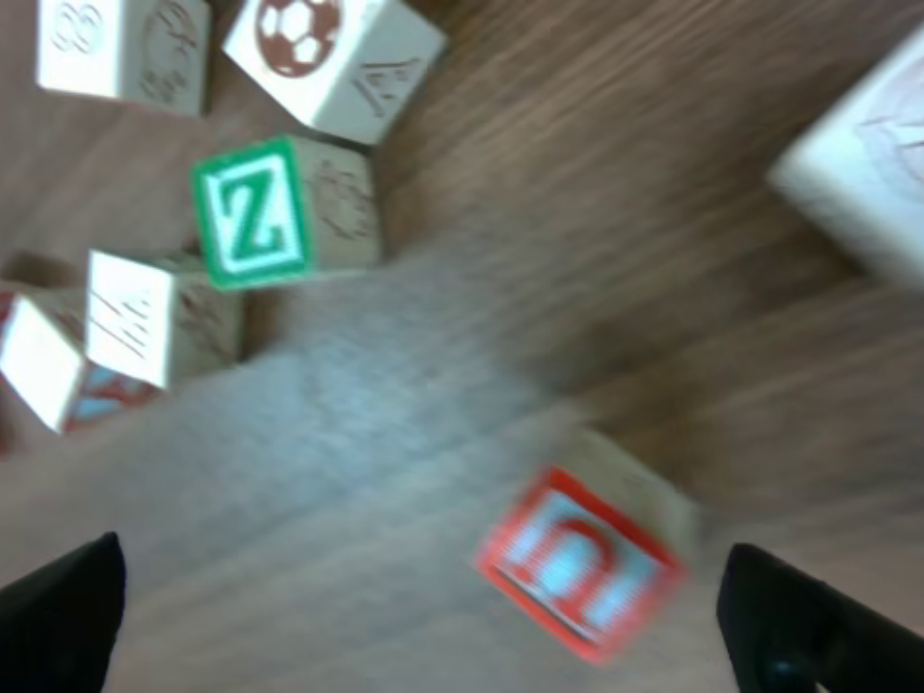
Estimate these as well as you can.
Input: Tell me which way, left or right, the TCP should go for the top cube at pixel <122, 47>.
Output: left
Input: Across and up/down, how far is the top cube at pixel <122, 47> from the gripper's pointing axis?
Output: left: 7.6 cm / up: 7.5 cm
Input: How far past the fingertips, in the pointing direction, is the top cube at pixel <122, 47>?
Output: roughly 10.1 cm
